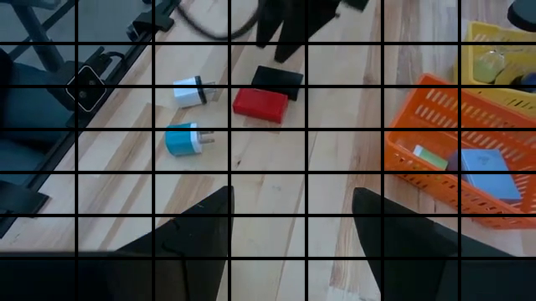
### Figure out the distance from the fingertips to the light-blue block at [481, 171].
10.3 inches

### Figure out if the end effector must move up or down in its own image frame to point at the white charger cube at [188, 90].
up

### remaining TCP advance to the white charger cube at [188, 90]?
9.4 inches

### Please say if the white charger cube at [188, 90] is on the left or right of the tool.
left

